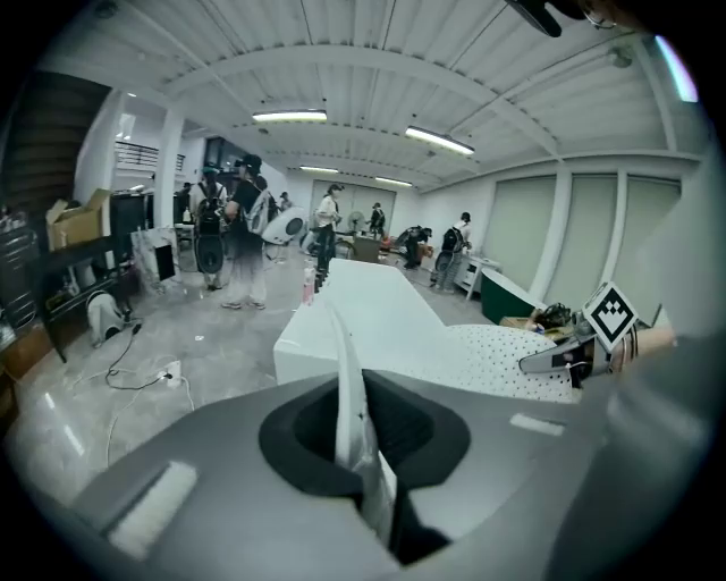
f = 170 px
Quick one: depth of the point at 477,183? Answer in feet. -> ~11.2 feet
The point at 260,180 is it farther from camera than the point at 275,288? -> no
which is deeper the point at 245,338 or the point at 365,137 -> the point at 365,137
Estimate, in the real 3D scene, the distance from the point at 365,137 to the point at 245,338. Answer in feet. -> ~13.6 feet
